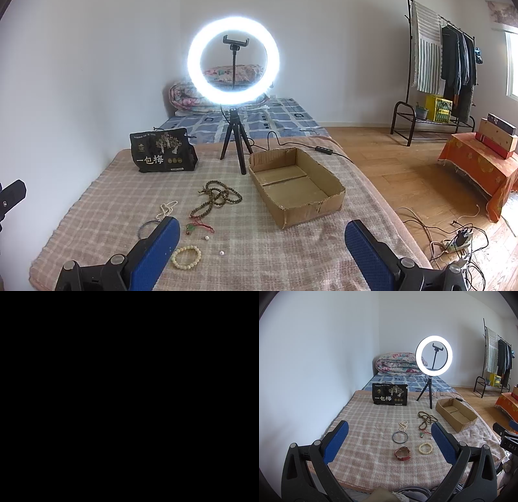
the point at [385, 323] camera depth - 152.6 cm.
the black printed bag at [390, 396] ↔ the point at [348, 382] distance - 33.5 cm.
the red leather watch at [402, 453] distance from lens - 34.1 cm.
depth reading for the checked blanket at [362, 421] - 51.7 cm.
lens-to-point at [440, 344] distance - 50.3 cm.
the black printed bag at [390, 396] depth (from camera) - 66.1 cm.
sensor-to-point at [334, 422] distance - 48.6 cm.
